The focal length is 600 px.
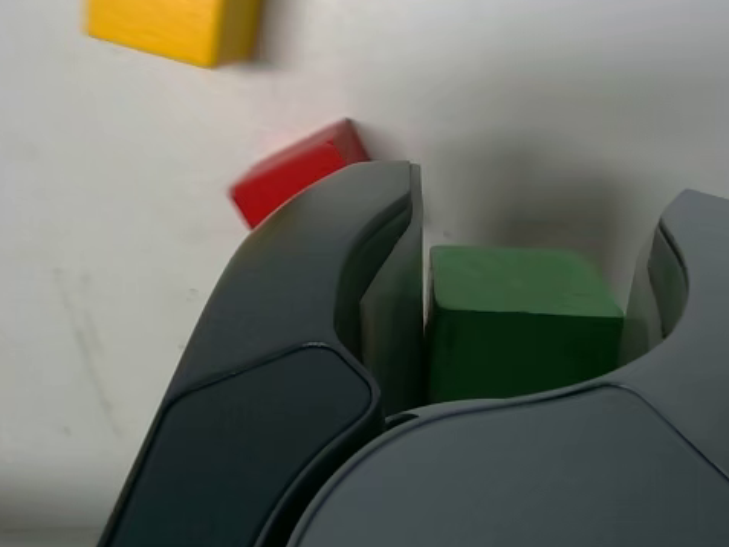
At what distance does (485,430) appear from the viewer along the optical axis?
6.3cm

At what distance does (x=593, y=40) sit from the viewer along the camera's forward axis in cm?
20.5

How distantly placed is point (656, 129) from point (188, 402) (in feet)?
0.67

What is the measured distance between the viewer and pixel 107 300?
0.27m

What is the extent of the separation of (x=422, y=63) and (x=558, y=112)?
0.05 meters

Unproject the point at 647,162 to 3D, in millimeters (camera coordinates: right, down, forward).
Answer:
(109, -43, 221)

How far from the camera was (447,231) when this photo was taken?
242 millimetres

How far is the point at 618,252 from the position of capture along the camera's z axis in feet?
0.78

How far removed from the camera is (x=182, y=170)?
0.24 metres

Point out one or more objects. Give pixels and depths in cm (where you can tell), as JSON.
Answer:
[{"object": "green cube", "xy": [523, 320]}, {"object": "red cube", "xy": [298, 171], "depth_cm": 19.8}]

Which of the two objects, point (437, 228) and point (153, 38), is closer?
point (153, 38)

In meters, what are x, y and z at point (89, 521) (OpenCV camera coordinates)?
(-0.145, 0.131, 0.330)

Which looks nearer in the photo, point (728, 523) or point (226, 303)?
point (728, 523)

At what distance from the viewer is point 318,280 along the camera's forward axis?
0.288 feet

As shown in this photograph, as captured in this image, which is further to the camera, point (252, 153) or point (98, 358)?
point (98, 358)

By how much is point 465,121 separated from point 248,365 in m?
0.17

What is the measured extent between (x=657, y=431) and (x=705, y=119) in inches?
7.67

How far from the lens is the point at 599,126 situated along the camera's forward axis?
217mm
